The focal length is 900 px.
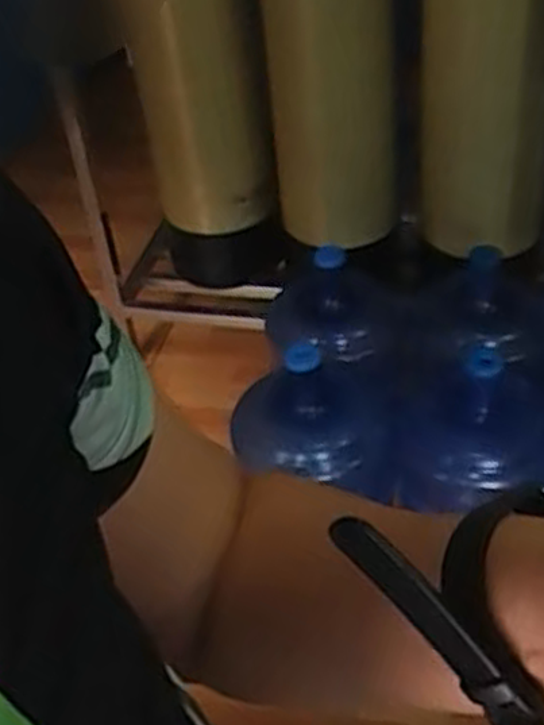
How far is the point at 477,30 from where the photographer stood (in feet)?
4.746

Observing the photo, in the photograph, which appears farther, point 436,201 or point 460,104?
point 436,201

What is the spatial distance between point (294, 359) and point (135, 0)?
823 mm

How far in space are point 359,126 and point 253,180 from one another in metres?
0.243

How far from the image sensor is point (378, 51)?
1.637 meters

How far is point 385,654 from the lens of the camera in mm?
302

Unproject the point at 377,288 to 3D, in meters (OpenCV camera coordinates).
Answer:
(0.201, -0.144, 1.700)

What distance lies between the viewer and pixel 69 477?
257 millimetres

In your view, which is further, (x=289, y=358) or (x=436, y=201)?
(x=436, y=201)

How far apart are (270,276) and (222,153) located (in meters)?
0.326

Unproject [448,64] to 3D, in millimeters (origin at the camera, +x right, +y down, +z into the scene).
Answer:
(321, -543, 1554)

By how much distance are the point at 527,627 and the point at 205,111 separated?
1.626m

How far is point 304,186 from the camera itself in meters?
1.783

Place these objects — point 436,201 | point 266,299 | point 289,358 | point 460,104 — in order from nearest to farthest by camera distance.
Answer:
1. point 289,358
2. point 460,104
3. point 436,201
4. point 266,299

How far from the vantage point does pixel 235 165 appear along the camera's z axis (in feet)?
5.827

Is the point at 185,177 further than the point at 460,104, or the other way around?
the point at 185,177

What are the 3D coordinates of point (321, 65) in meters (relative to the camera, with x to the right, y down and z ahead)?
(0.093, -0.564, 1.639)

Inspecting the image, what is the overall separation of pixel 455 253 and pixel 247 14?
601mm

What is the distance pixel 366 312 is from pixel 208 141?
0.478 metres

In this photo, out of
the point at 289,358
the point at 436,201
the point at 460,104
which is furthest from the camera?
the point at 436,201

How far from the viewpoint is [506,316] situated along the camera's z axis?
152.1 centimetres

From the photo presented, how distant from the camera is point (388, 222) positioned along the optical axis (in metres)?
1.817

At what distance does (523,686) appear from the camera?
24.5cm
